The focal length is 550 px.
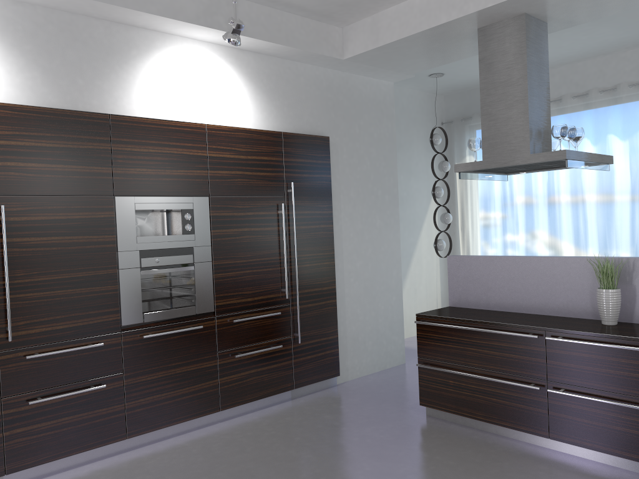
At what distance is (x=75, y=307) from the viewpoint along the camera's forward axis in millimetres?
3858

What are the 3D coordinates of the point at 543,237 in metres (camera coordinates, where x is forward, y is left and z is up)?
(7.25, -2.93, 0.03)

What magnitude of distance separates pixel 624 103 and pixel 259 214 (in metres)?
4.54

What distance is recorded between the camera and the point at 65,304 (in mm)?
3812

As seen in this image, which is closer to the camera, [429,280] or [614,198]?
[614,198]

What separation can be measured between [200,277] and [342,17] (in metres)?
2.66

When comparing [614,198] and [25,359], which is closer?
[25,359]

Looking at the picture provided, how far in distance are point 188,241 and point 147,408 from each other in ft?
4.33

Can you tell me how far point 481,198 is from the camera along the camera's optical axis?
7876 millimetres

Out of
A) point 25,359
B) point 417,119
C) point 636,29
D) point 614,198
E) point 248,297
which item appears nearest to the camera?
point 25,359

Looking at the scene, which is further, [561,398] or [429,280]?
[429,280]

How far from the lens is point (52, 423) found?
3.74m

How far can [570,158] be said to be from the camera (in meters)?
4.17

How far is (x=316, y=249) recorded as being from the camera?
17.6 ft

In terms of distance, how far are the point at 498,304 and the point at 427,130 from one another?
415 centimetres

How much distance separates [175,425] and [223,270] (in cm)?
129

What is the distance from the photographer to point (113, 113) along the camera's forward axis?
411 centimetres

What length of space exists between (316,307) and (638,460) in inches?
114

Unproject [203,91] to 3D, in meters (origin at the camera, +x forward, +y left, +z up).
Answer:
(4.62, 0.97, 1.23)

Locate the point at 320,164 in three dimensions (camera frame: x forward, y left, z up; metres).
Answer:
(5.42, -0.01, 0.74)

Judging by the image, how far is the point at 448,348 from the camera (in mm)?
4340

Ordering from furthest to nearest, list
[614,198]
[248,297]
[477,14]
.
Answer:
[614,198], [248,297], [477,14]

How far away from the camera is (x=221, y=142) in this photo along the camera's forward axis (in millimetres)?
4666
